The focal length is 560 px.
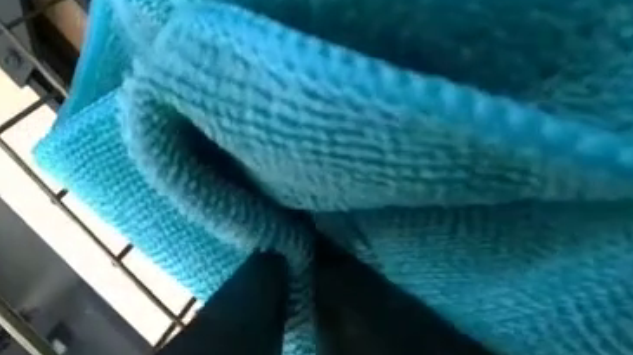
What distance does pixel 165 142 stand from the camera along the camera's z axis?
84 mm

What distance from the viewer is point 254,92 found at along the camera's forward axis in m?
0.073

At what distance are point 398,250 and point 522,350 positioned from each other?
1.08 inches

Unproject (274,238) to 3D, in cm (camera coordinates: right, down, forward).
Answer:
(-0.7, 1.0, 9.4)

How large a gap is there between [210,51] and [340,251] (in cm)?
4.7

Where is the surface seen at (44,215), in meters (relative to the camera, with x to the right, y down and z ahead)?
(-0.166, 0.023, 0.321)

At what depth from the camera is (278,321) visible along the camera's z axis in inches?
3.25

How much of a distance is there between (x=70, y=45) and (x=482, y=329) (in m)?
0.207

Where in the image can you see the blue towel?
[458,123]

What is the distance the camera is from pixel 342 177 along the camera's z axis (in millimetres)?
79

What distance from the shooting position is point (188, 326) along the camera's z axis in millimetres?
71

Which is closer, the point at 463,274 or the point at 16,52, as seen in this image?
the point at 463,274

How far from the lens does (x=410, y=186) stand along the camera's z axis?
0.080 metres

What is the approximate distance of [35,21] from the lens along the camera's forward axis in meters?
0.228

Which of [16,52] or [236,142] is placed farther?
[16,52]

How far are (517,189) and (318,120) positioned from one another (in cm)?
3.0

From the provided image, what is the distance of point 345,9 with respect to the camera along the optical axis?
0.079 m
